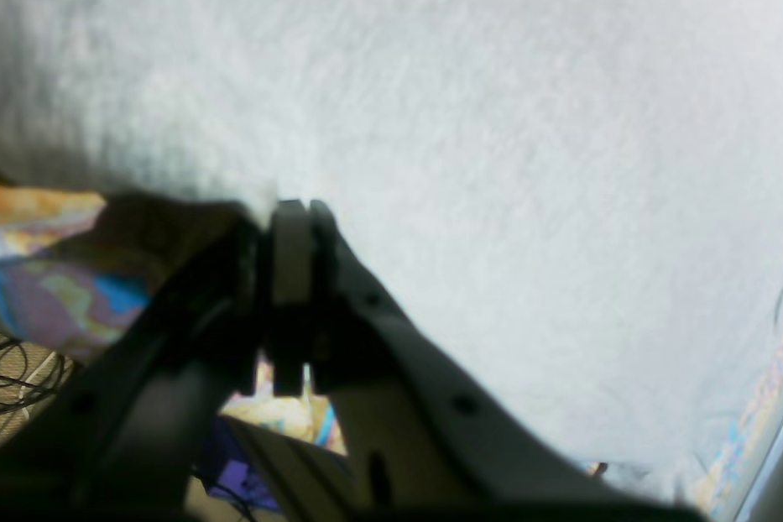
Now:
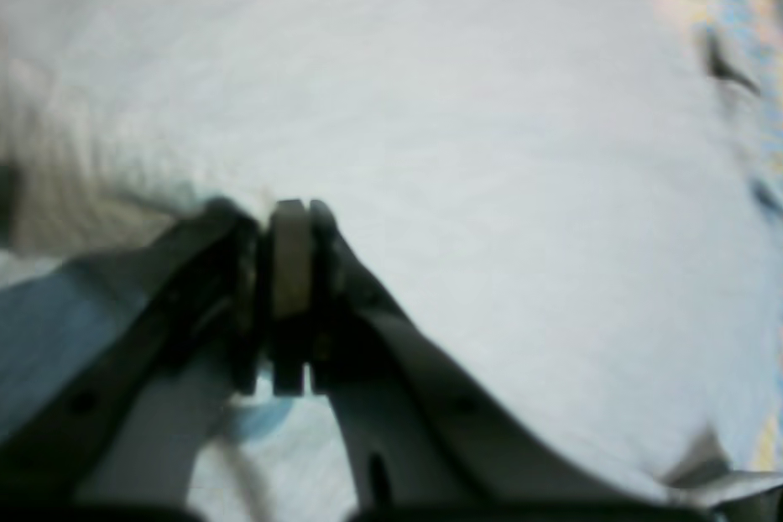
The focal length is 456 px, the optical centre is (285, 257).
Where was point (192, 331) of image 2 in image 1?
on the gripper
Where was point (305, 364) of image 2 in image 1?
on the gripper
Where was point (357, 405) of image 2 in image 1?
on the gripper
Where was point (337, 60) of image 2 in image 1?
out of view
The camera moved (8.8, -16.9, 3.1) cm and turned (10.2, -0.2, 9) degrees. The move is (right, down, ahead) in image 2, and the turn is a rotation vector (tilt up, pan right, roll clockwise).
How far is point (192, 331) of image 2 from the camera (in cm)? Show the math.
In image 1: it moves with the camera, so can't triangulate
Depth ≈ 8.2 cm
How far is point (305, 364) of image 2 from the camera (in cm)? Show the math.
In image 1: it moves with the camera, so can't triangulate
Depth ≈ 9.9 cm
